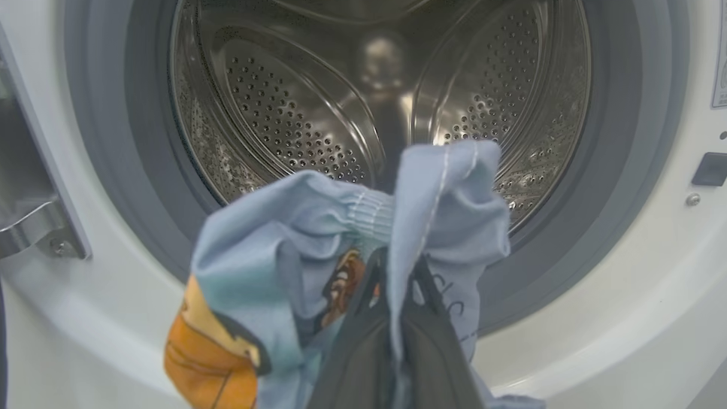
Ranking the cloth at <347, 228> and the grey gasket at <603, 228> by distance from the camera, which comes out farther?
The grey gasket, it's more distant.
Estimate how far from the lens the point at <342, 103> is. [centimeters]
Close to 55.9 cm.
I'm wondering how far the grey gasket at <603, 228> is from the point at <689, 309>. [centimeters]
They're about 9.9 cm apart.
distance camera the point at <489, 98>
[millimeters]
That's 546 mm.
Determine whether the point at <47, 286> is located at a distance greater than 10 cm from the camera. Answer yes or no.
Yes.
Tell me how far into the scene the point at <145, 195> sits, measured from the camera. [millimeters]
That's 220 mm.
